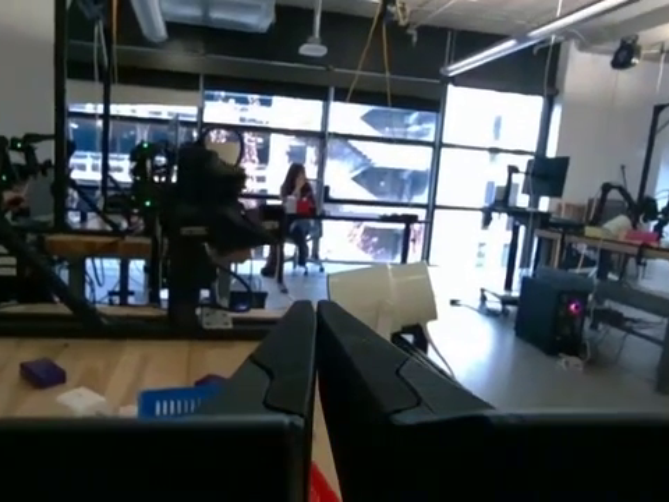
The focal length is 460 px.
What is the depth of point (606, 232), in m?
3.23
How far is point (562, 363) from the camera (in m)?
3.06
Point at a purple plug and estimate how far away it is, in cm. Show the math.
Position in the image: (42, 374)
Opposite edges: (21, 373), (64, 373)
Span in pixels = 64 - 21 = 43 px
Real span: about 5.8 cm
Depth = focal length * real span / span in pixels = 460 * 5.8 / 43 = 62.0 cm
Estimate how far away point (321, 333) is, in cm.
9.0
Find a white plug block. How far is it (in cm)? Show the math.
Position in the image: (82, 402)
Opposite edges: (57, 402), (106, 402)
Span in pixels = 106 - 57 = 49 px
Real span: about 5.2 cm
Depth = focal length * real span / span in pixels = 460 * 5.2 / 49 = 48.8 cm
